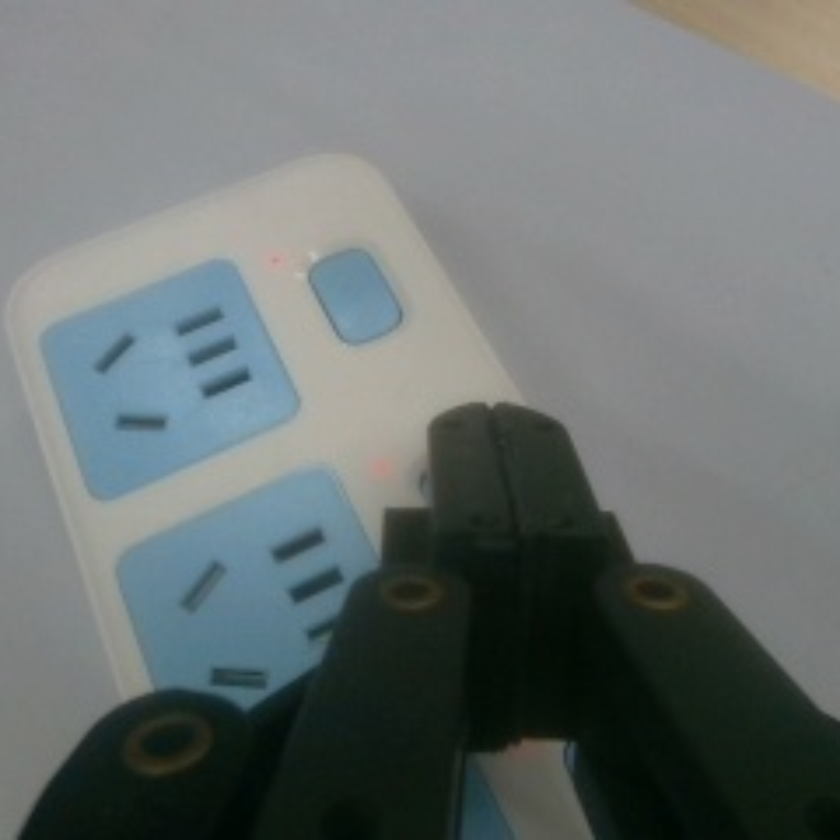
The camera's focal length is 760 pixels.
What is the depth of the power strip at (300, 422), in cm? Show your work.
Actual size ≈ 7.0 cm
Edges: (64, 513), (492, 350)
Size in the image = √((492 − 64)² + (513 − 350)²) = 458 px
Depth = focal length × actual size / size in the image = 760 × 7.0 / 458 = 11.6 cm
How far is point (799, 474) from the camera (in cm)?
14.4
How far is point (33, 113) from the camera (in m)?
0.186
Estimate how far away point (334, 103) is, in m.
0.186
